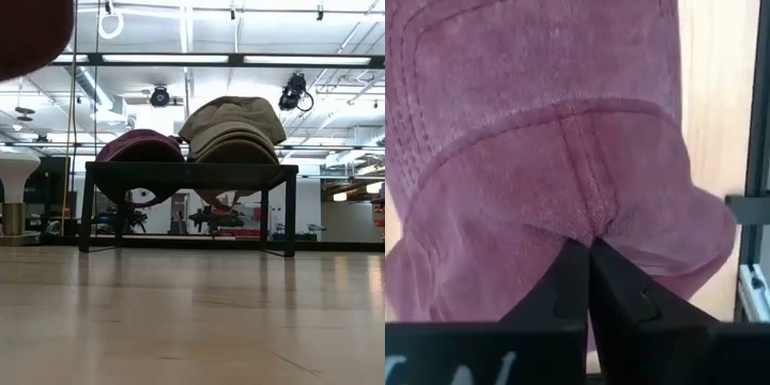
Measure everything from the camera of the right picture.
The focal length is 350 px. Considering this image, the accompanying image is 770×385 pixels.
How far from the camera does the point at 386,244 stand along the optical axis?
0.966 ft

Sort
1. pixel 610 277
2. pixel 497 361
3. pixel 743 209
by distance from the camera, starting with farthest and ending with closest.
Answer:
pixel 743 209 > pixel 610 277 > pixel 497 361

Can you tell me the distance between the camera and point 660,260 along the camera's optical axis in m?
0.117

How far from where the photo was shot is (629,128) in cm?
10.9

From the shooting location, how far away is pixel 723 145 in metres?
0.320

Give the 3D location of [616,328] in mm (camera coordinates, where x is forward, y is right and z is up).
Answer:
(70, 8, -27)

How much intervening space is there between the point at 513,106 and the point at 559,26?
2.8 cm

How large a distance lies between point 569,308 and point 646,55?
82 mm

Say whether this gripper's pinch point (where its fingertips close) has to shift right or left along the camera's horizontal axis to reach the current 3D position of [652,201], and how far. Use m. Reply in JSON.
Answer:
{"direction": "right", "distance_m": 0.020}

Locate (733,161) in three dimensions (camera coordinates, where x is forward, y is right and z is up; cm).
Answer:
(32.4, 14.2, 2.9)

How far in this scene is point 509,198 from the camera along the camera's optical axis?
0.350ft

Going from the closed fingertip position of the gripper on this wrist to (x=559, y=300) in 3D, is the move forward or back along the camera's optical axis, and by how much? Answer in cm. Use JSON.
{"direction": "back", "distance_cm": 4.4}

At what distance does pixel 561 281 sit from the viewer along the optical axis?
7.4cm

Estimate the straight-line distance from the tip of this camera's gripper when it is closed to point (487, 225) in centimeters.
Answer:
3.4

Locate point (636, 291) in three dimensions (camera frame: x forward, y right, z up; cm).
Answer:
(7.1, 1.2, -2.0)

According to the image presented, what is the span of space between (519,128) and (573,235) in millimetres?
38

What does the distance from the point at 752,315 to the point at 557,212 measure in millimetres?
295

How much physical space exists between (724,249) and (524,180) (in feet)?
0.264

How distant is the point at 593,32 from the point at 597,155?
0.123 ft

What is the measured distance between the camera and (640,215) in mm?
108

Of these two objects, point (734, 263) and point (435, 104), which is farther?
point (734, 263)

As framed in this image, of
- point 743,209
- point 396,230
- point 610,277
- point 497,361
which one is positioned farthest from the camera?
point 743,209

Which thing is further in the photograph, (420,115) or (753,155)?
(753,155)

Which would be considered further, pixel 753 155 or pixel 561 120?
pixel 753 155

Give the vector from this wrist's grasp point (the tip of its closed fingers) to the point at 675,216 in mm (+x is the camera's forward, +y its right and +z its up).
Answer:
(7, 29, 12)

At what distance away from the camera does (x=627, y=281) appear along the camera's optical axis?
2.97 inches

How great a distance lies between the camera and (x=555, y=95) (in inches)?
4.24
